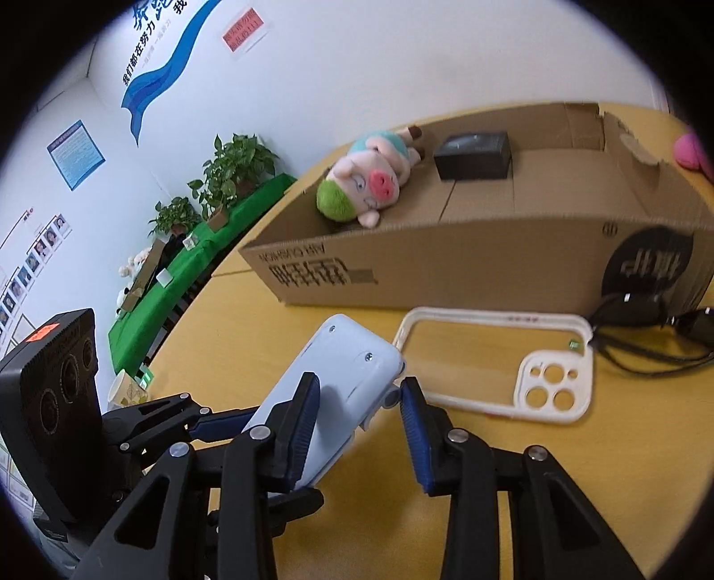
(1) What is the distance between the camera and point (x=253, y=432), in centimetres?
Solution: 7.7
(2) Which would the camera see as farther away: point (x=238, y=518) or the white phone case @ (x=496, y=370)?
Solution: white phone case @ (x=496, y=370)
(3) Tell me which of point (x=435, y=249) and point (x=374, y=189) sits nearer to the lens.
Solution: point (x=435, y=249)
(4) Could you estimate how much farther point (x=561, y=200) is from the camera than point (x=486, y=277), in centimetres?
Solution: 5.8
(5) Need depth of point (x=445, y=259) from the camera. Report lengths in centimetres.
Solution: 17.4
